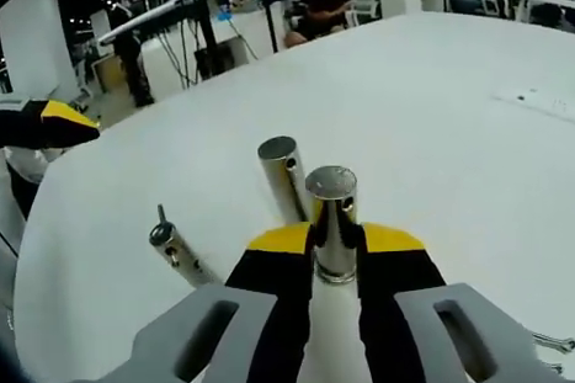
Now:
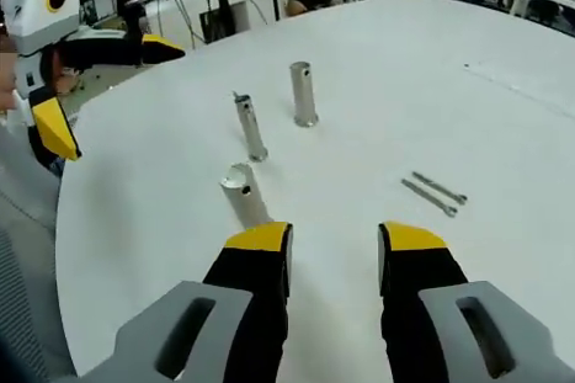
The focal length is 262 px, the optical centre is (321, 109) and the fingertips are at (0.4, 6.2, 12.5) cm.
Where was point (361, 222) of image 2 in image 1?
out of view
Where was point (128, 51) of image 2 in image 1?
[30, 128]
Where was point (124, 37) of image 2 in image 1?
[23, 110]
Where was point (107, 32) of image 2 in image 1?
[10, 102]
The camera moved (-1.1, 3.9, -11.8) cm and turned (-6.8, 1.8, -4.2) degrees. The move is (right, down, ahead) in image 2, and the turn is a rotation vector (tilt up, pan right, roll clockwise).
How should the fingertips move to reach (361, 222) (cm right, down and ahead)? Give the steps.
Match in image 1: out of view, so can't triangulate
Depth by eye ≈ 17.2 cm
Right of the camera ≈ 2.8 cm
Down from the camera ≈ 8.0 cm
From the fingertips = (right, down, depth) - fingertips = (2.8, 8.0, 17.2) - (0.4, 6.2, 12.5) = (2.4, 1.8, 4.7) cm
Between the fingers? no
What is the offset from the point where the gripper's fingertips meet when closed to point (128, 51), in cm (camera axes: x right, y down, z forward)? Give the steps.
Match in image 1: (30, 128)
Lens distortion: too large to triangulate
Depth by eye ≈ 19.6 cm
Right of the camera ≈ -18.5 cm
Down from the camera ≈ -5.6 cm
From the fingertips = (right, down, depth) - fingertips = (-18.5, -5.6, 19.6) - (0.4, 6.2, 12.5) = (-18.9, -11.8, 7.1) cm
Between the fingers? no
